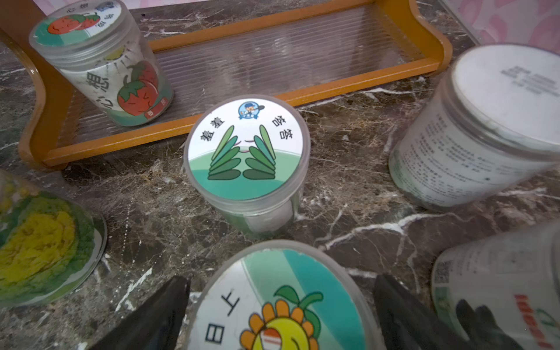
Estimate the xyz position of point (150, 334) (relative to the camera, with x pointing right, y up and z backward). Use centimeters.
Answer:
(-4.7, -5.4, -7.2)

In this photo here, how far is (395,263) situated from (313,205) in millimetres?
85

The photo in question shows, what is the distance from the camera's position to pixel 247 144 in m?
0.130

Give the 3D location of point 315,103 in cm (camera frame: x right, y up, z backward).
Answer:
(5.0, 9.1, -26.2)

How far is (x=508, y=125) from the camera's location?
0.108 meters

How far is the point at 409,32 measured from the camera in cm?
27.6

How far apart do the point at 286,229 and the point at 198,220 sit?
3.51 inches

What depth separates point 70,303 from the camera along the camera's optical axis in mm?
171

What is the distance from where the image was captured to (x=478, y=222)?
0.184m

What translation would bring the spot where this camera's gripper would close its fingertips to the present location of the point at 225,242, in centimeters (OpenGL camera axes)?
(-5.1, -0.9, -9.2)

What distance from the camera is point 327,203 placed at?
0.654ft

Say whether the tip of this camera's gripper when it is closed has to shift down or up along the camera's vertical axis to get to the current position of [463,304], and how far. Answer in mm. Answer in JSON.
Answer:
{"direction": "down", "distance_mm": 29}

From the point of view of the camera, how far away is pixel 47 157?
0.211 metres

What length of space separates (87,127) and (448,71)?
37.9 cm

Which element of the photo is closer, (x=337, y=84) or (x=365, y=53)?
(x=337, y=84)

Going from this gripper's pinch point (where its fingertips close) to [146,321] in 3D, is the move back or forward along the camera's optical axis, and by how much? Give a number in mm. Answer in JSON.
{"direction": "back", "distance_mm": 26}

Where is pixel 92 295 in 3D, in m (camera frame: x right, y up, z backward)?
(-0.165, -0.099, -0.174)

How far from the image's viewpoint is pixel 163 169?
0.228 metres

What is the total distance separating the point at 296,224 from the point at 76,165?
0.274m

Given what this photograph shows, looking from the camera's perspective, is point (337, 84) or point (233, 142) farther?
point (337, 84)

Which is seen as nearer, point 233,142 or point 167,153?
point 233,142

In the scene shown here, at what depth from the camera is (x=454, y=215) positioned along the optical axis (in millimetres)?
188

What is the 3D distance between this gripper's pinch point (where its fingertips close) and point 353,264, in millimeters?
106

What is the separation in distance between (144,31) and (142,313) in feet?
1.533

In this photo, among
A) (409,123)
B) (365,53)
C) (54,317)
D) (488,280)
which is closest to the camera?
(488,280)

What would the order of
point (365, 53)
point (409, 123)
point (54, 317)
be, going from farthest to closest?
point (365, 53)
point (409, 123)
point (54, 317)

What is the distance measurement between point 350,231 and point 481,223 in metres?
0.122
